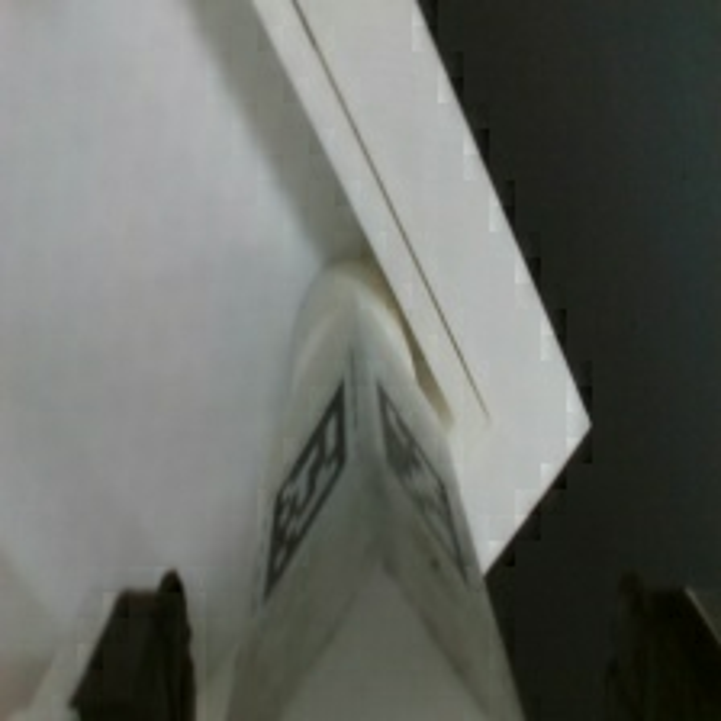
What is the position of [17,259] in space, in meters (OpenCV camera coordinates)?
(-0.097, -0.015, 0.142)

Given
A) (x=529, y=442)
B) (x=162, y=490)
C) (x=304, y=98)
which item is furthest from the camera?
(x=162, y=490)

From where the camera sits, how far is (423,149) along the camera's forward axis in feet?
0.392

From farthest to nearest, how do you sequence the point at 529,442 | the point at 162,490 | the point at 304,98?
the point at 162,490
the point at 529,442
the point at 304,98

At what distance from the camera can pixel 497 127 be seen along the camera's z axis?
0.149m

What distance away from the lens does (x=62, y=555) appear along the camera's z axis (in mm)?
160

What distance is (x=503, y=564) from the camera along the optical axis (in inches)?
6.97

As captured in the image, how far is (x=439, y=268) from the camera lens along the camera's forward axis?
4.93 inches

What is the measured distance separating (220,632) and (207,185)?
8.3 cm

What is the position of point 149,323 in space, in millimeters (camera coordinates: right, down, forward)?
(-63, -5, 149)

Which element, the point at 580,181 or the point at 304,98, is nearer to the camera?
the point at 304,98

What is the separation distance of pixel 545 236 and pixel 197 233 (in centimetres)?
10.3

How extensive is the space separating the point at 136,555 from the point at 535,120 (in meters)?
0.144

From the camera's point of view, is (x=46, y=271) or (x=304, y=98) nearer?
(x=304, y=98)

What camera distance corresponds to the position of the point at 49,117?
0.136m

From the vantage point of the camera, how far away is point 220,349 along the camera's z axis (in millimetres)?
152

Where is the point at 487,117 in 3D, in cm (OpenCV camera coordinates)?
(3.5, -3.9, 14.8)

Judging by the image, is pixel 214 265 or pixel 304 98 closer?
pixel 304 98

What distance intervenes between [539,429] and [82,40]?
133 mm

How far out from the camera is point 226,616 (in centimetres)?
16.9

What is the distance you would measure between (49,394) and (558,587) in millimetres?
169

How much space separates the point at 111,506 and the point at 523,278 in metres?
0.128

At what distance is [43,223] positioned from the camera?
0.141m
